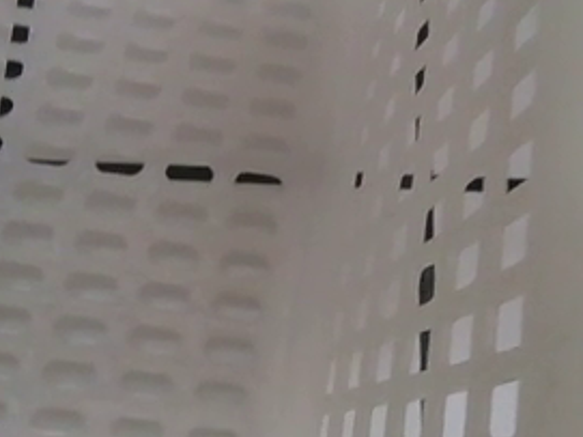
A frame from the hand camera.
I need the actual distance from the spot at (291, 132) to the spot at (450, 121), not the on-screen one.
A) 65 millimetres
B) 109 millimetres
C) 183 millimetres
D) 307 millimetres
A
is the camera less than 100 millimetres away from the spot at (360, 203)
A) Yes
B) No
B
Between the spot at (360, 203) and the spot at (349, 110), how far is it?
A) 85 millimetres
B) 28 millimetres
C) 48 millimetres
B
Depth reading at the spot at (207, 216)?
A) 196 millimetres
B) 47 millimetres
C) 96 millimetres
A
Which one's nearer, the spot at (349, 110) or the spot at (450, 121)?
A) the spot at (450, 121)
B) the spot at (349, 110)
A
how far is the spot at (192, 364) from the spot at (214, 227) in real life
A) 57 millimetres
B) 31 millimetres
B
What's the depth to the spot at (291, 132)?
A) 118 millimetres
B) 201 millimetres
B
Compute the depth of the spot at (214, 227) in camera coordinates.
A) 195 millimetres
B) 569 millimetres
C) 333 millimetres
A
